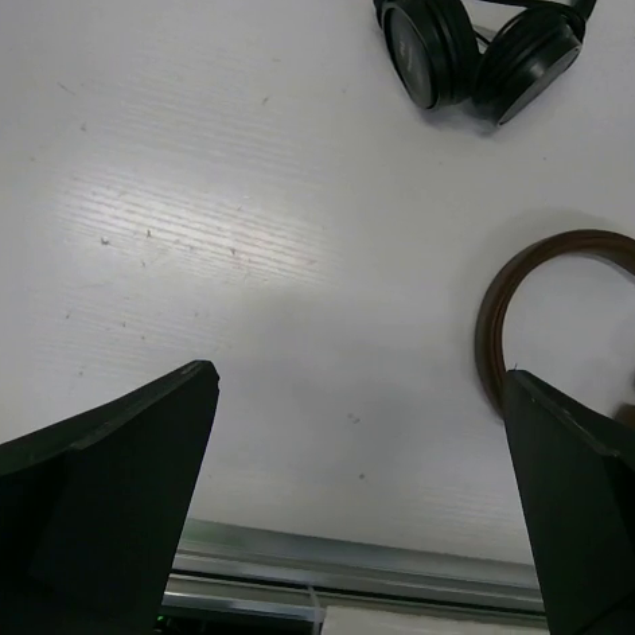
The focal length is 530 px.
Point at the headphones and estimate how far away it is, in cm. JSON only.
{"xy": [441, 69], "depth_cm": 29.2}
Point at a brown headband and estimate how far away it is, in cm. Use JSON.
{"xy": [610, 245], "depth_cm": 35.0}
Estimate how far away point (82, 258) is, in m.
0.316
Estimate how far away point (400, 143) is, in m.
0.348
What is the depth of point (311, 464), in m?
0.349
